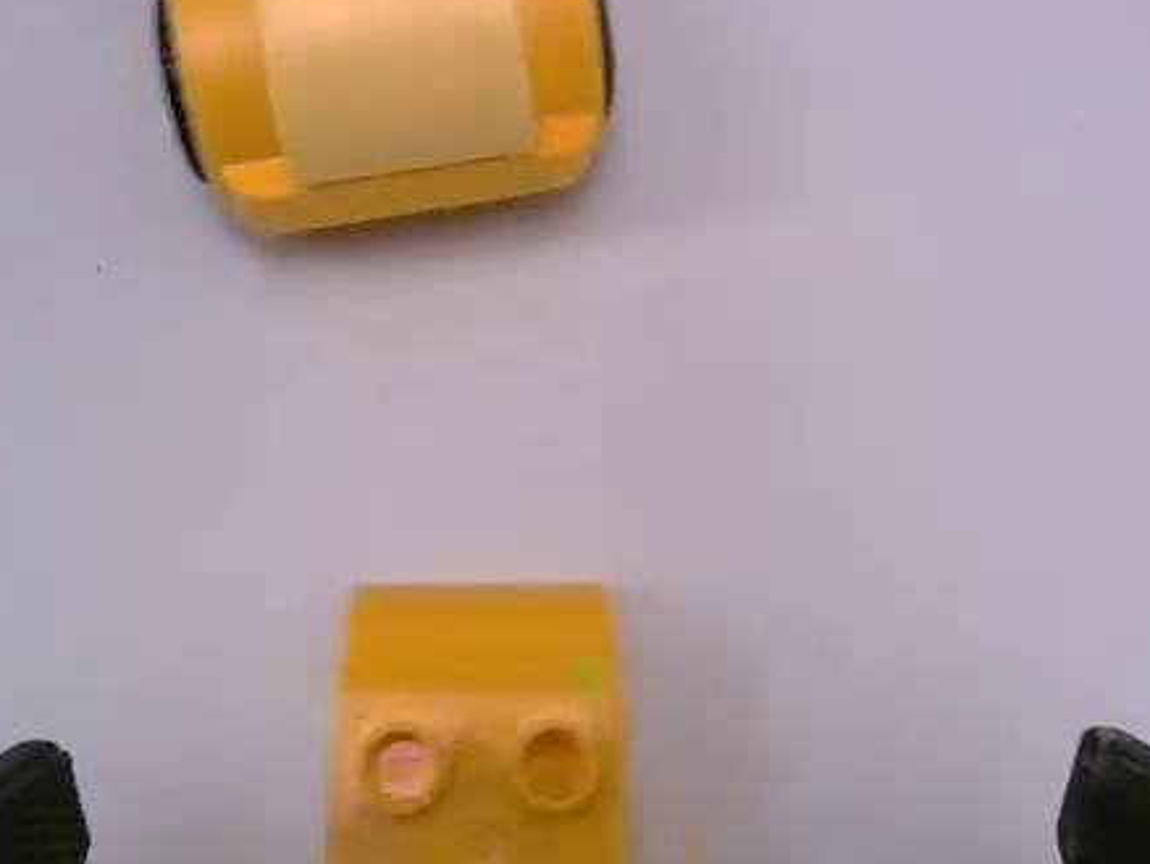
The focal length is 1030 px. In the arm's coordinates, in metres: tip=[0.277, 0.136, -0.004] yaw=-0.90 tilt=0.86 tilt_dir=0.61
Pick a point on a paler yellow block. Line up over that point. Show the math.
Paler yellow block: pixel (473, 844)
Spot straight below the gripper: (563, 799)
Gap right in the picture ≈ -0.009 m
Gap up in the picture ≈ -0.005 m
Picture right, in the arm's axes = (cos(yaw), sin(yaw)) = (cos(-0.90), sin(-0.90)) = (0.622, -0.783)
Picture up, in the arm's axes = (-sin(yaw), cos(yaw)) = (0.783, 0.622)
Move = gap right × picture right + gap up × picture up = -0.009 × (0.622, -0.783) + (-0.005) × (0.783, 0.622) = (-0.010, 0.004) m
Target = tip + move = (0.277, 0.136) + (-0.010, 0.004) = (0.267, 0.140) m
Distance to move = √((-0.010)² + 0.004²) = 0.011 m
Lined up before moving (within 0.02 m)? 0.011 < 0.02, so yes
